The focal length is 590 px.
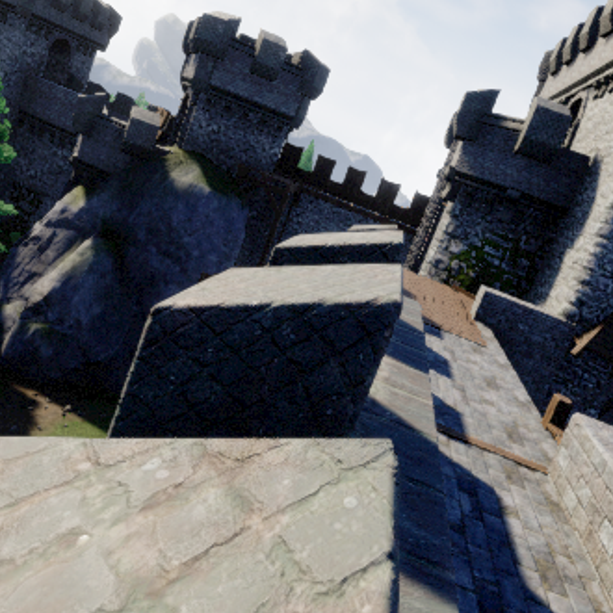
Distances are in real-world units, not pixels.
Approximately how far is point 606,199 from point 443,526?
58.5 ft

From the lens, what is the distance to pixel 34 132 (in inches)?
1654

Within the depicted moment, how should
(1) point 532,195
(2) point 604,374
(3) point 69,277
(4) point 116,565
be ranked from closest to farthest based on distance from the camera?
(4) point 116,565 → (2) point 604,374 → (1) point 532,195 → (3) point 69,277

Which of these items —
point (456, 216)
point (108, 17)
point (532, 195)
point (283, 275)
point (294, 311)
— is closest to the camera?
point (294, 311)

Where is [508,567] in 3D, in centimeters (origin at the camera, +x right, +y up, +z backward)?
(205, -260, -619)

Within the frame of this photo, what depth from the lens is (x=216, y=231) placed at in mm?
28425

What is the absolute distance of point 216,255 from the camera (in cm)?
2852

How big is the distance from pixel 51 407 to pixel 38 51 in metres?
28.8

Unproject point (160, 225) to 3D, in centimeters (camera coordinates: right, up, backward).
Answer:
(-680, 393, -2813)

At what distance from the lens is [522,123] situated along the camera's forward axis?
2159 cm

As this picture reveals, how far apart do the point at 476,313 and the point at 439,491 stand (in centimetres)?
1571

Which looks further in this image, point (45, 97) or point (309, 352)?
point (45, 97)

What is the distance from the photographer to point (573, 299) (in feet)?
59.8

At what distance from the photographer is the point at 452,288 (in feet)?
75.5

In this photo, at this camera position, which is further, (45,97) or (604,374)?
(45,97)

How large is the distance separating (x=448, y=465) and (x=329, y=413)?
17.5ft

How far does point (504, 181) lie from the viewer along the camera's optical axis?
72.4 feet

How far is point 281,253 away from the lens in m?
6.12

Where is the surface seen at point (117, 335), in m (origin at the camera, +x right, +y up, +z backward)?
(-8.20, -1.11, -26.82)

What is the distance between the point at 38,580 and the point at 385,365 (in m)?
4.43

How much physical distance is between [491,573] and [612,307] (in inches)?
562

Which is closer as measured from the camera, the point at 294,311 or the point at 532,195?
the point at 294,311

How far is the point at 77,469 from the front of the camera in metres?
1.35
